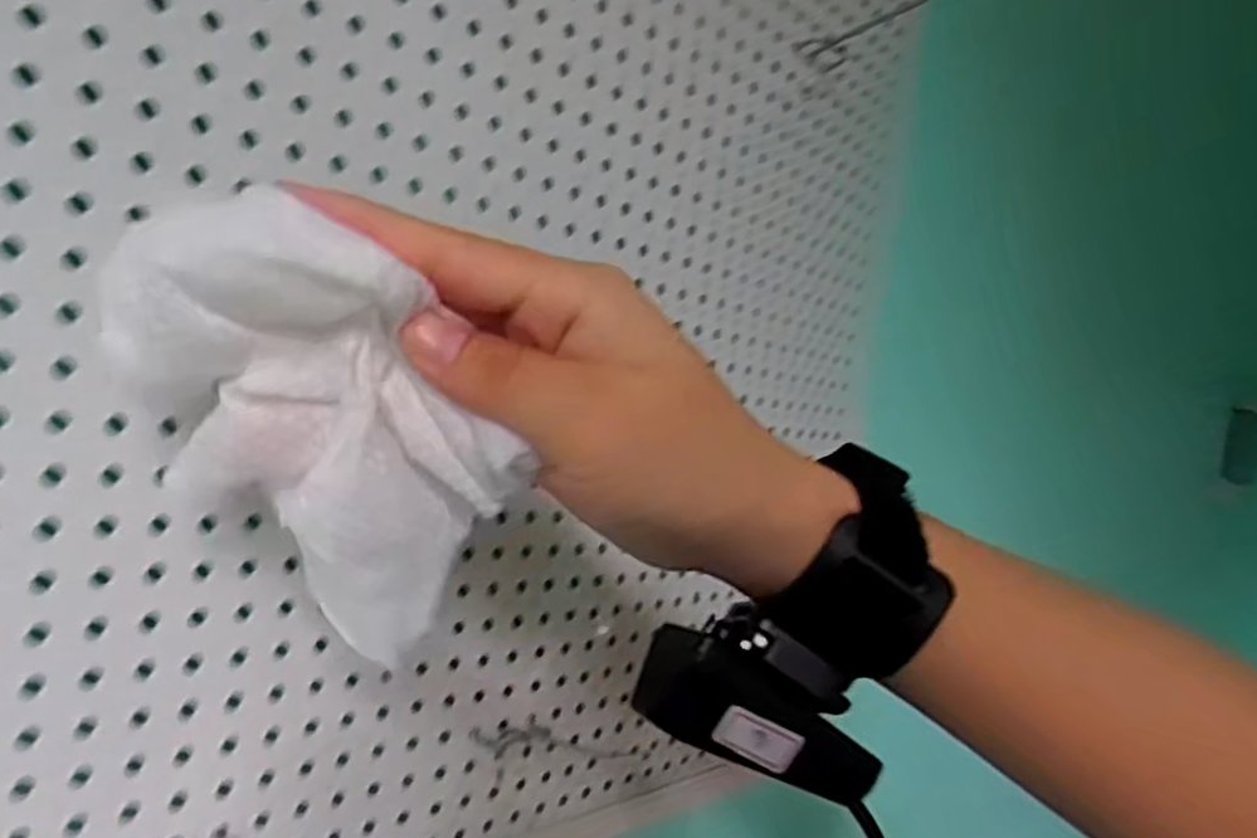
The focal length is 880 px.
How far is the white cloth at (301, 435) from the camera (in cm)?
21.7
